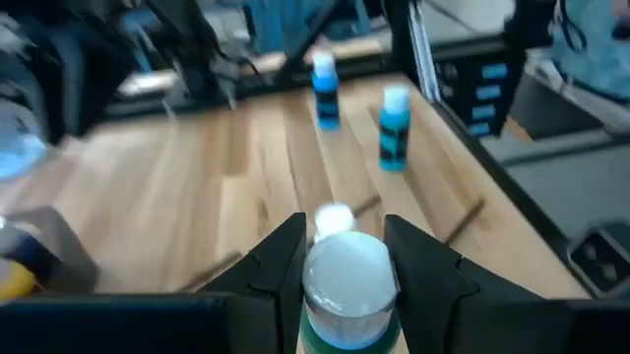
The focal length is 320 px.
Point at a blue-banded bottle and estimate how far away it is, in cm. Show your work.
Location: (395, 121)
Opposite edges: (380, 128), (409, 128)
Span in the image = 409 − 380 = 29 px
Actual span ≈ 3.1 cm
Depth = focal length × actual span ÷ span in the image = 320 × 3.1 ÷ 29 = 34.2 cm
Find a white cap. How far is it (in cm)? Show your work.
Location: (397, 91)
Opposite edges: (396, 85), (396, 112)
Span in the image = 112 − 85 = 27 px
Actual span ≈ 2.9 cm
Depth = focal length × actual span ÷ span in the image = 320 × 2.9 ÷ 27 = 34.4 cm
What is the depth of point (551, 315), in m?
0.038
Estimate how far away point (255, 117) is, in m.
0.521
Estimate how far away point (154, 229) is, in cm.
36.2
